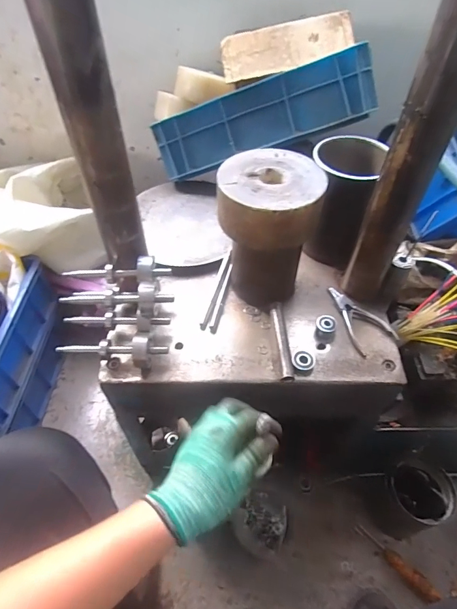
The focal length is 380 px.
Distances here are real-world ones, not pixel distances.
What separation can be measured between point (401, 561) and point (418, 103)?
32.71 inches

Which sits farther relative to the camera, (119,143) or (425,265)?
(425,265)

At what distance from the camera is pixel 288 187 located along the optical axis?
1.641 ft

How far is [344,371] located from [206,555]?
1.702 ft

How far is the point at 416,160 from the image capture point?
47.1 centimetres

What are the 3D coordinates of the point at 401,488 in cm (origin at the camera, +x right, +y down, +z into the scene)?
(34.7, 36.8, 76.5)

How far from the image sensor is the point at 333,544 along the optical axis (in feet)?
2.66

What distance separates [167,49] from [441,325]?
0.85m

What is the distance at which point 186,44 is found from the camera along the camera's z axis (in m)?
0.90

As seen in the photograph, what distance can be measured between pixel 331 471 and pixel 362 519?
4.47 inches

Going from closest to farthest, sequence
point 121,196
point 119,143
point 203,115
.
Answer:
point 119,143, point 121,196, point 203,115

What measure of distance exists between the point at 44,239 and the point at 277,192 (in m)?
0.67

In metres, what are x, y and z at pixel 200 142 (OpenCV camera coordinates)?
(-0.057, -0.327, 0.770)

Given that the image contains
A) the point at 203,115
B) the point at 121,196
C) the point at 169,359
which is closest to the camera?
the point at 121,196

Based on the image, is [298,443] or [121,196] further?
[298,443]

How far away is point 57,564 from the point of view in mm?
338

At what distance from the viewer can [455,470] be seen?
34.65 inches

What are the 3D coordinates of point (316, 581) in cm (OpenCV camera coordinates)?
(17.9, 56.1, 77.2)

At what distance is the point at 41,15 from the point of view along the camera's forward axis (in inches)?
13.96

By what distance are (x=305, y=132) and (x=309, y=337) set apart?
40.5 cm

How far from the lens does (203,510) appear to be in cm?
36.3

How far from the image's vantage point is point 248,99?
72.4cm

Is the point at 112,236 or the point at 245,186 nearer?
the point at 245,186
